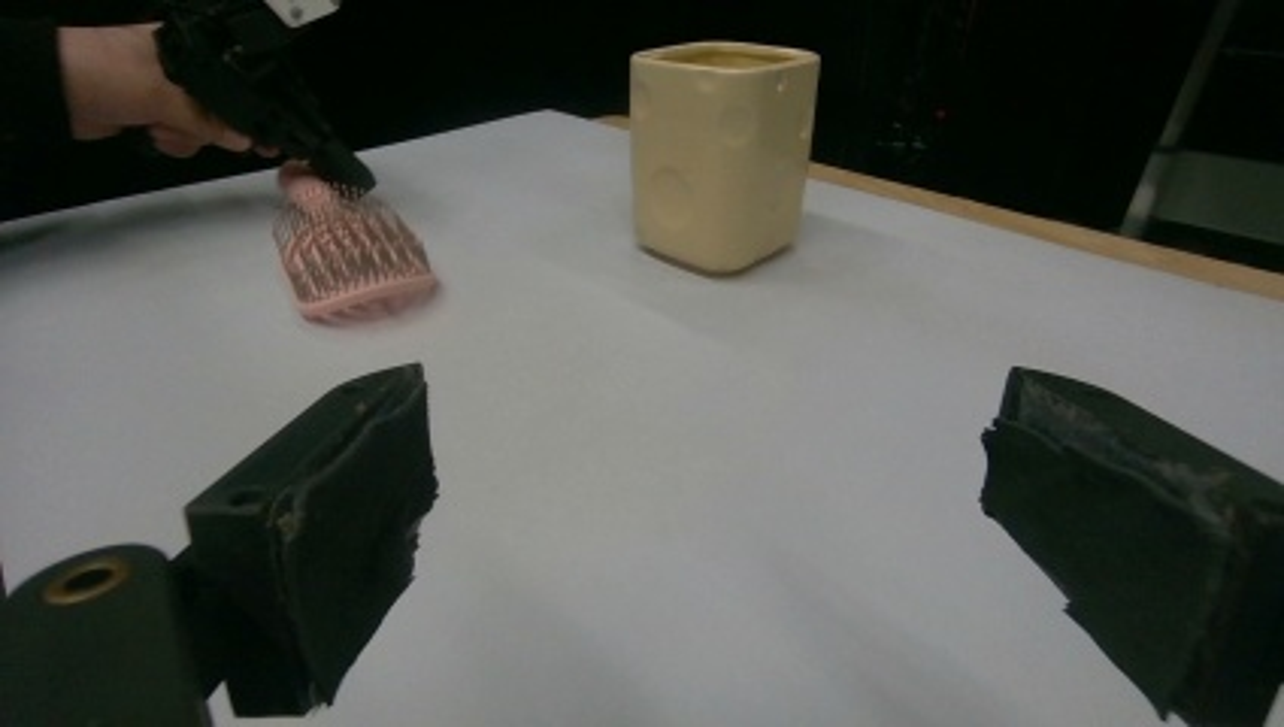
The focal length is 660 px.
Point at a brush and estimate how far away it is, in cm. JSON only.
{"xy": [355, 265], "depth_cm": 33.7}
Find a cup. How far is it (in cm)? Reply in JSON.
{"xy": [722, 156], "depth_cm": 32.8}
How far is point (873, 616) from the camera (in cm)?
18.8
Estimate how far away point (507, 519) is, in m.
0.222
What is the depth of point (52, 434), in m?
0.264
